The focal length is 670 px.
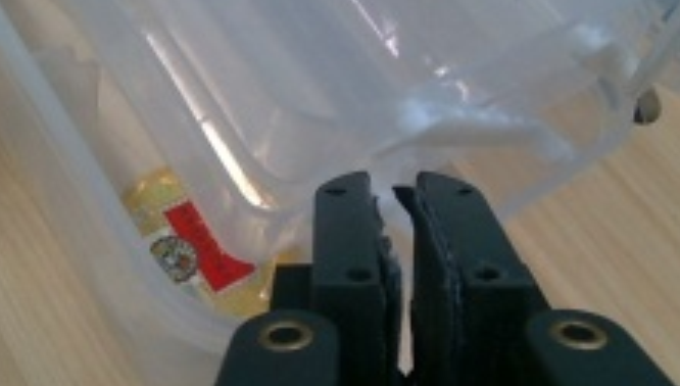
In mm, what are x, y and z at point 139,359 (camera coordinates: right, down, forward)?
(-72, 60, 239)

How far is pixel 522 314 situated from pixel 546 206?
27.2 cm

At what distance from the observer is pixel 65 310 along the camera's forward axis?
0.239 meters

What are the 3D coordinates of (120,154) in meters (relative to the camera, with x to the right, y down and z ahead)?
(-0.090, -0.016, 0.274)

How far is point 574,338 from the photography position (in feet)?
0.241

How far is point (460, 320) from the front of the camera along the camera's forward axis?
80 mm

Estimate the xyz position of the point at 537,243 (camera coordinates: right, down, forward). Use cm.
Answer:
(9.6, 2.4, 32.3)

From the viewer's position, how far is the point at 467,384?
0.079 m

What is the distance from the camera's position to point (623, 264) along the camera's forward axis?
1.094 feet

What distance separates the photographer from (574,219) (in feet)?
1.113

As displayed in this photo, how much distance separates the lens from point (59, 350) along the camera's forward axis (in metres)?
0.232

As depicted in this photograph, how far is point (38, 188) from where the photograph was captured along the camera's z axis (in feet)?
0.849

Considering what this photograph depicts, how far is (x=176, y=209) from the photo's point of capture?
0.801 ft

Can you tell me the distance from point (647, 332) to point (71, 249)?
26.0 centimetres
